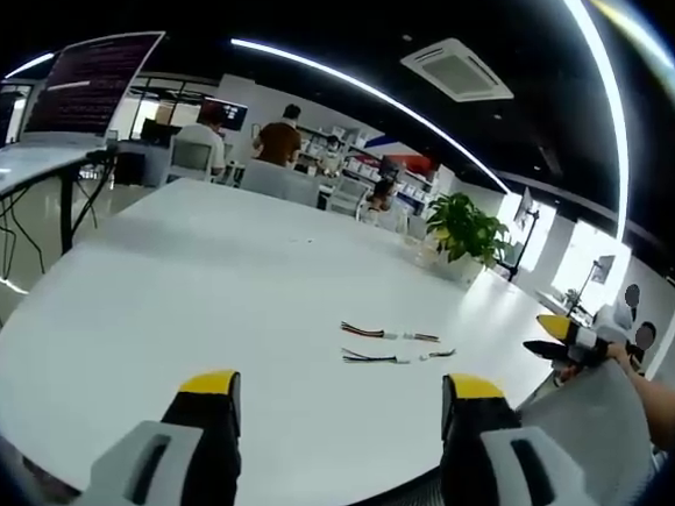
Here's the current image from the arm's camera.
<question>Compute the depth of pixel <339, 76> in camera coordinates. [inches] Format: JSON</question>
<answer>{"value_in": 139.3}</answer>
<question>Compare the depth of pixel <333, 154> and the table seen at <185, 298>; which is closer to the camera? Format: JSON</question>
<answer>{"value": "table seen at <185, 298>"}</answer>
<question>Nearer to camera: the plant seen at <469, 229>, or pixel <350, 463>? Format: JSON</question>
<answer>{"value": "pixel <350, 463>"}</answer>
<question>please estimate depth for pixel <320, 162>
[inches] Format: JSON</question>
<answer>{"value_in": 173.8}</answer>
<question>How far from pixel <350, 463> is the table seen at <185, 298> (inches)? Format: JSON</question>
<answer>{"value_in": 10.4}</answer>
